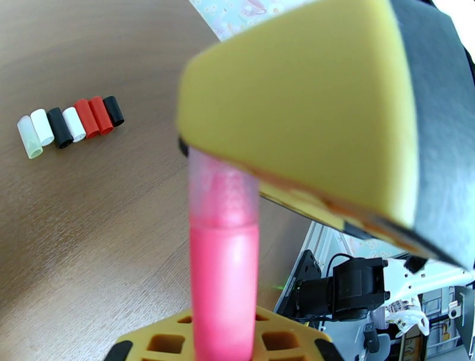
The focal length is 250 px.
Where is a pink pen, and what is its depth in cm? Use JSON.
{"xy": [223, 192], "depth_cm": 4.6}
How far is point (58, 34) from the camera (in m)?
0.201
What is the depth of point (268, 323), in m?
0.070
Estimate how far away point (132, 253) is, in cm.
21.0
